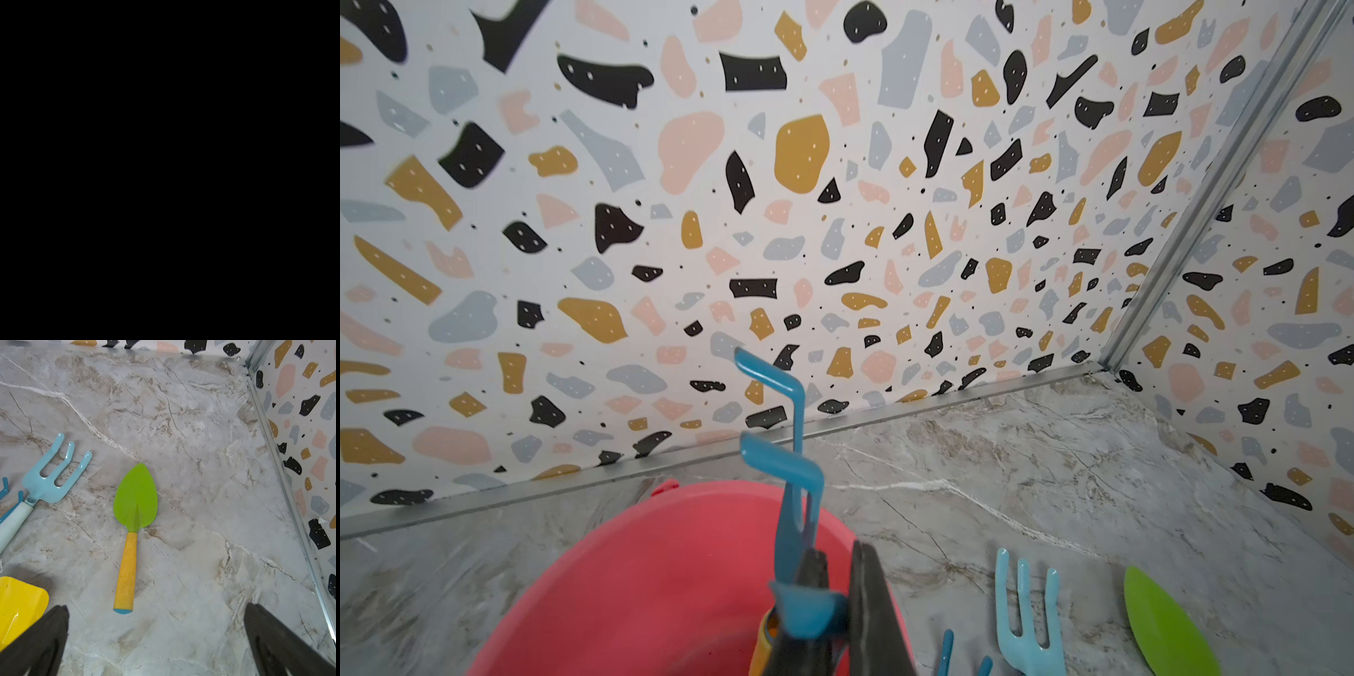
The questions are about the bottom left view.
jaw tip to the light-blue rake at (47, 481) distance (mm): 280
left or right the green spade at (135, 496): left
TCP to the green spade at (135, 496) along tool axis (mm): 223
